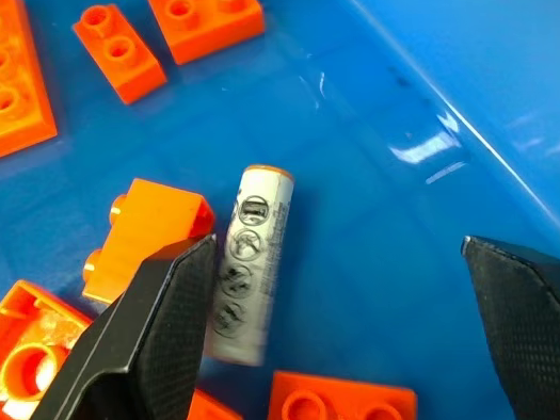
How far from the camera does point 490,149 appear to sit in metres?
0.131

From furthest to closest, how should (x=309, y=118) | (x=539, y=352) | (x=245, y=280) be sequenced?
(x=309, y=118), (x=245, y=280), (x=539, y=352)

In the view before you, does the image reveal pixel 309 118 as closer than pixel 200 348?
No

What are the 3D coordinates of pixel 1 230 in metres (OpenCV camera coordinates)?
(-0.088, 0.007, 0.131)

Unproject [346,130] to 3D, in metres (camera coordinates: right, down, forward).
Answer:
(0.022, -0.026, 0.139)

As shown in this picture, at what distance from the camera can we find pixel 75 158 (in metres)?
0.140

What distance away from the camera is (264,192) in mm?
115

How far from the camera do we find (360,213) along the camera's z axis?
127 mm

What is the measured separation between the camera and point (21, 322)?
11.1 cm

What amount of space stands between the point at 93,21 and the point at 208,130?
2.33 inches

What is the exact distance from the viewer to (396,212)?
127 mm

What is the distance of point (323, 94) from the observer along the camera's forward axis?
0.145m

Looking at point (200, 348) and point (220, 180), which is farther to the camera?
point (220, 180)

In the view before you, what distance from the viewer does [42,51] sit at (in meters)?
0.157

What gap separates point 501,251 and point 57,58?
0.526ft

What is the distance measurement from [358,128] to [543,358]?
88mm

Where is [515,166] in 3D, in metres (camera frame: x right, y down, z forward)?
(0.071, -0.013, 0.127)

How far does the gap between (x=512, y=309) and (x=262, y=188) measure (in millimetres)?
66

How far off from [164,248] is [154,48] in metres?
0.098

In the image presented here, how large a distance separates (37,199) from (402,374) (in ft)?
0.402

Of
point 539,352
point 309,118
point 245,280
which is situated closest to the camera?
point 539,352

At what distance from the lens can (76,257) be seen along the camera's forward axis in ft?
0.417
